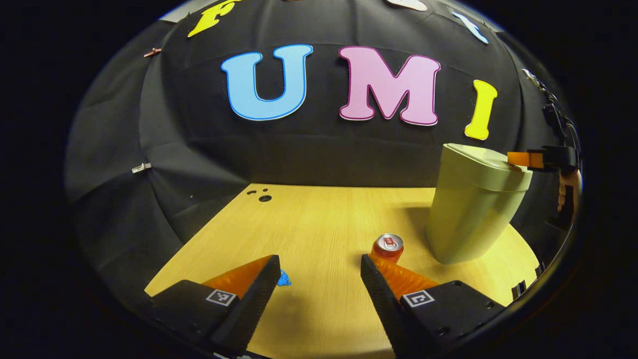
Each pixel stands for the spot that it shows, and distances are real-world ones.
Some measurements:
Length of the straight line joining the spot at pixel (195, 229) and the spot at pixel (262, 84)?
approx. 78.2 centimeters

I'd like the distance from the camera to the spot at pixel (195, 229).
approx. 65.3 centimeters

what depth is the spot at pixel (359, 73) at
approx. 45.0 centimeters

How far off is the spot at pixel (183, 266) from whoever took this picture?
approx. 29.5 centimeters

Let me know the depth of the spot at pixel (183, 252).
approx. 34.2 centimeters

